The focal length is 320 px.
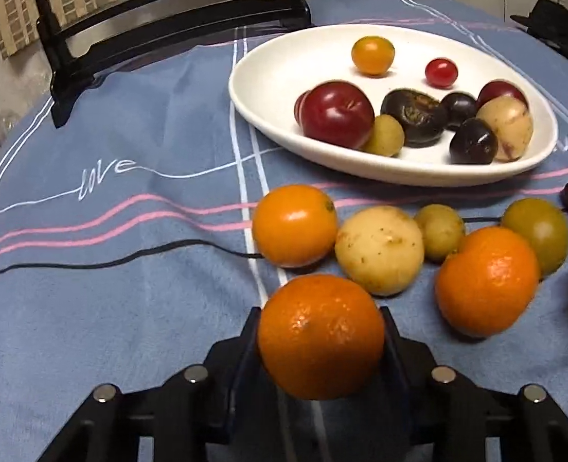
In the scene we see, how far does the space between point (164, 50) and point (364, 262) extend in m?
0.431

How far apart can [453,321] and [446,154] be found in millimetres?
118

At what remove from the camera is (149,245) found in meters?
0.155

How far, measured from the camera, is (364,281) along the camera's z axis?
0.122 m

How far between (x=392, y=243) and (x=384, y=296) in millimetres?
31

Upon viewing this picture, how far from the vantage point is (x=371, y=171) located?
0.475ft

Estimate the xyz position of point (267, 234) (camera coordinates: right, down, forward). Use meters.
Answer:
(-0.007, 0.001, 0.131)

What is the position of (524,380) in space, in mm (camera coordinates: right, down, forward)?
(101, 65, 95)

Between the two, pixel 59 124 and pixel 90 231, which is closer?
pixel 90 231

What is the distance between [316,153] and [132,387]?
0.455 feet

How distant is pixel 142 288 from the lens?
14.6 centimetres

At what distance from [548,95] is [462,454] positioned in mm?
354

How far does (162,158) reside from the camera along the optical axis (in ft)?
0.705

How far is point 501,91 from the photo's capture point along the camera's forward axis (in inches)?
6.43

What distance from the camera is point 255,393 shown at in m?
0.113

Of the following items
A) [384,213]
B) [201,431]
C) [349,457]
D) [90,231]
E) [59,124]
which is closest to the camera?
[201,431]

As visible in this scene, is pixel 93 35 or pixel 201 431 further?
pixel 93 35

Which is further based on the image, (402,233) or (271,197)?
(271,197)

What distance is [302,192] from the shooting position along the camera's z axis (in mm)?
135

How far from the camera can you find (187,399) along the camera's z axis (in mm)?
68

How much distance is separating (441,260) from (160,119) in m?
0.240

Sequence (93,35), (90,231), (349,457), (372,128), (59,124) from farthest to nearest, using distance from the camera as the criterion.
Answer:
(93,35) > (59,124) > (90,231) > (372,128) > (349,457)

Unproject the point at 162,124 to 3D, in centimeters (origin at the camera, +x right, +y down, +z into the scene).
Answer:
(-10.3, -8.8, 24.2)
